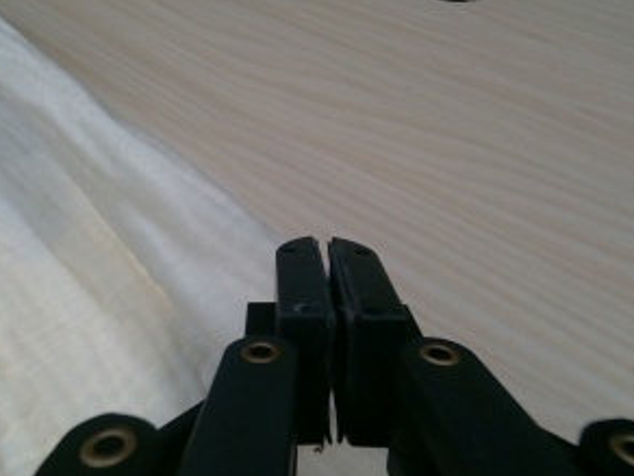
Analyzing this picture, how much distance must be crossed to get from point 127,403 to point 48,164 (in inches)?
5.09

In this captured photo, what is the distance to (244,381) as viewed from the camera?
0.065 metres

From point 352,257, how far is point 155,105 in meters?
0.185

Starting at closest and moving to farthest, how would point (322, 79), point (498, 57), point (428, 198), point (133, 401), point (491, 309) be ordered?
point (133, 401), point (491, 309), point (428, 198), point (322, 79), point (498, 57)

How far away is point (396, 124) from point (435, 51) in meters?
0.074

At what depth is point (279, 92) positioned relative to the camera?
251mm

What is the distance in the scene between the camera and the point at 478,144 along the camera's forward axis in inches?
9.18

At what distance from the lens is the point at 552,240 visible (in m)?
0.200

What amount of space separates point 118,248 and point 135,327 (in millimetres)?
37

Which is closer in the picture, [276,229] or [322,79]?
[276,229]

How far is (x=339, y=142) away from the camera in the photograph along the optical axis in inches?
9.01

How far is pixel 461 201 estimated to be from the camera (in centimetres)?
21.0

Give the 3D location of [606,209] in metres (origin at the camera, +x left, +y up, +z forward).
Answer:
(-0.123, 0.012, 0.212)

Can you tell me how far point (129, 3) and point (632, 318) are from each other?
1.076 feet

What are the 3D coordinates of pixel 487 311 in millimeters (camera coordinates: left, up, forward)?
(-62, -27, 177)

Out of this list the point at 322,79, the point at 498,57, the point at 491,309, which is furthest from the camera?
the point at 498,57

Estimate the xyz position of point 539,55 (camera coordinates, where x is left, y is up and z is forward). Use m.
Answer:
(-0.127, 0.105, 0.283)

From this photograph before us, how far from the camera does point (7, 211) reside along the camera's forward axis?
0.192 m

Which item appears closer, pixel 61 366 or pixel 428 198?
pixel 61 366

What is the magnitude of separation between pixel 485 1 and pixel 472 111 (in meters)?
0.121

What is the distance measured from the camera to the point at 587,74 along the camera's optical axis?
273mm

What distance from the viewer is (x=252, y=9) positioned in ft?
0.997
